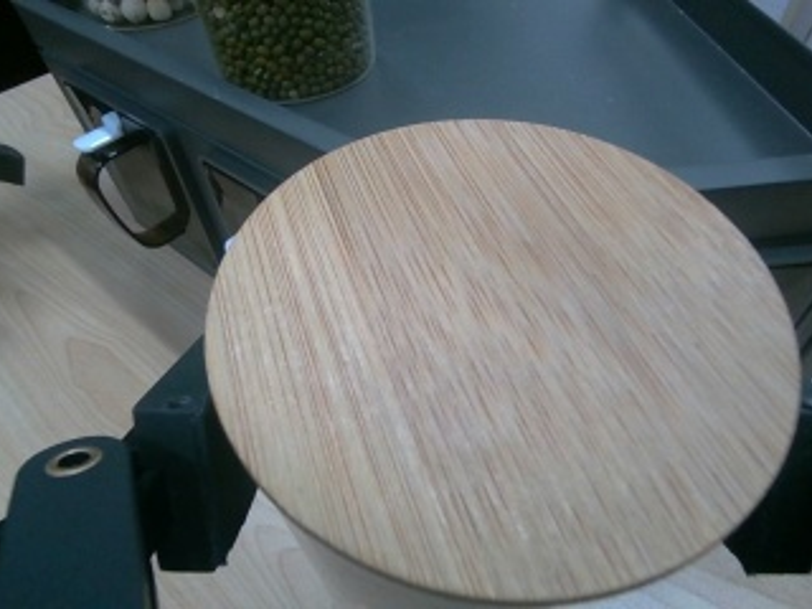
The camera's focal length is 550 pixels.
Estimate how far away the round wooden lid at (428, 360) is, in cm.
6.7
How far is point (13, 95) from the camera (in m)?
0.495
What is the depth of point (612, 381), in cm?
6.4
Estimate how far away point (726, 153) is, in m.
0.175
